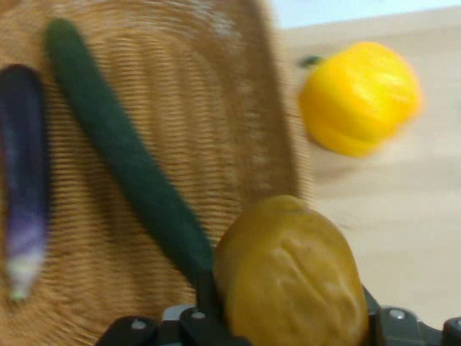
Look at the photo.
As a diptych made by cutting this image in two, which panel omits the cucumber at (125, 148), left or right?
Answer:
right
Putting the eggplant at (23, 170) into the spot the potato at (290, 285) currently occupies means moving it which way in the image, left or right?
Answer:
right
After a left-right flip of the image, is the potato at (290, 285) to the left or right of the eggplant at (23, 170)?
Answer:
left
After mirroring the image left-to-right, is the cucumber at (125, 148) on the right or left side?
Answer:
right
